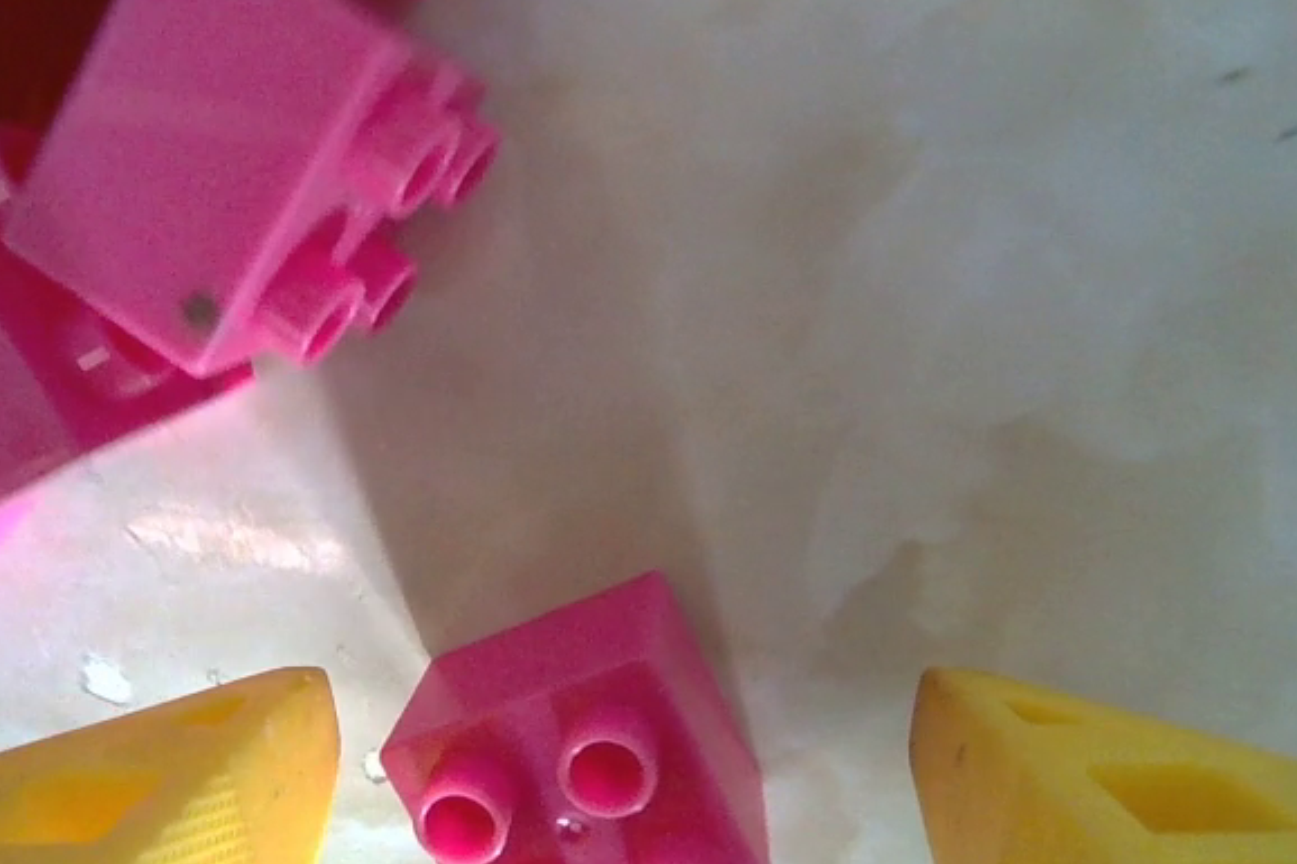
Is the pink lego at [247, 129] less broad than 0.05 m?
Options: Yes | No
Yes
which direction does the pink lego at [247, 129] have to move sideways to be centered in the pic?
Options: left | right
right
